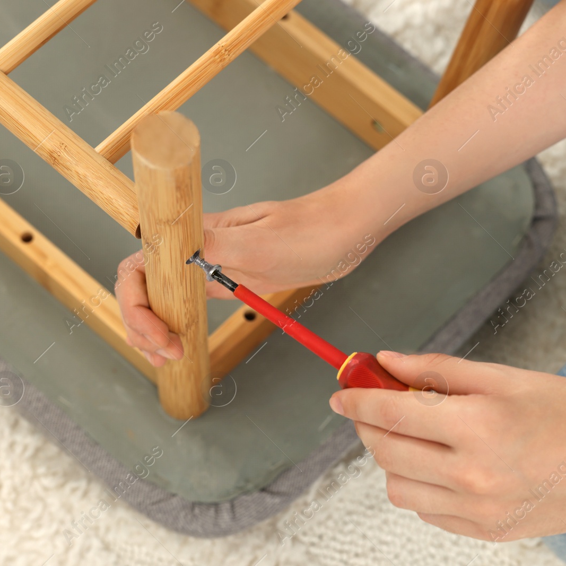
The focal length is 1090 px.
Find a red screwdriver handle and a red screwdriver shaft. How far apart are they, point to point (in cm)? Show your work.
Red screwdriver handle: at (367, 373), depth ≈ 50.7 cm
Red screwdriver shaft: at (315, 344), depth ≈ 50.9 cm
Offset across the image ≈ 2.8 cm
Depth offset = 50.9 - 50.7 = 0.2 cm
Straight-line distance = √(offset across the image² + depth offset²) = √(2.8² + 0.2²) = 2.8 cm
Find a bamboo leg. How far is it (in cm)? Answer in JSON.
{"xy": [172, 250], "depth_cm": 48.5}
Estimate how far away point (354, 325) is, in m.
0.729
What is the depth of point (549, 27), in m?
0.604
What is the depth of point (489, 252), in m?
0.754
